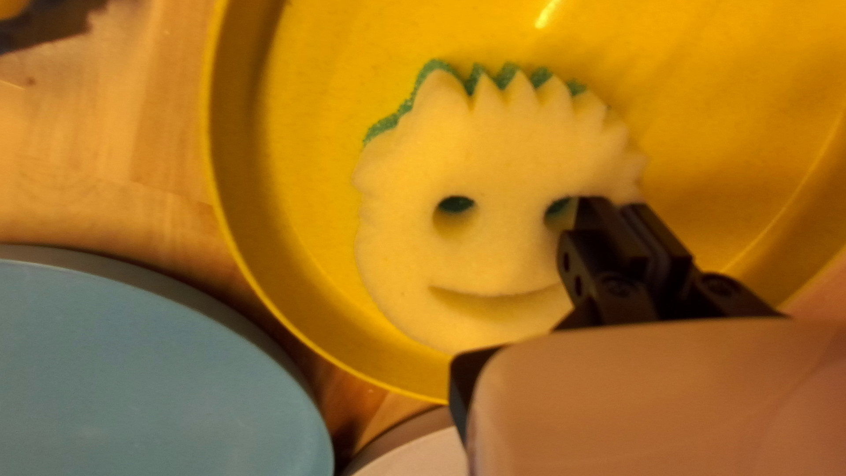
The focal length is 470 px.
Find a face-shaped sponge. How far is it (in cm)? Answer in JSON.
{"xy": [468, 174], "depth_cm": 14.2}
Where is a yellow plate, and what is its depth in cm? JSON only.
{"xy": [718, 72], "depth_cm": 16.8}
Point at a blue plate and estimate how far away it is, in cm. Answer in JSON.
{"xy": [151, 389], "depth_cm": 22.9}
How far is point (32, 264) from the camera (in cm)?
16.1
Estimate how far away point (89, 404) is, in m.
0.231
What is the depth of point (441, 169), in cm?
14.1
